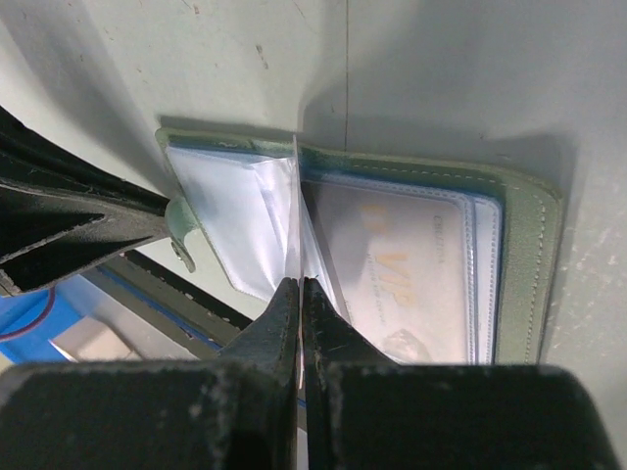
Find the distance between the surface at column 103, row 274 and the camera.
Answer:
404mm
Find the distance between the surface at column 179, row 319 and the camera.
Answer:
360mm
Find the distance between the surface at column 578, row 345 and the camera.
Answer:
132mm
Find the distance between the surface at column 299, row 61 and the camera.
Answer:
122mm
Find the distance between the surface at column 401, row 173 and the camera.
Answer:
126mm
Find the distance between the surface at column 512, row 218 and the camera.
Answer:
116mm
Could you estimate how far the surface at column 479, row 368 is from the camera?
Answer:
35mm
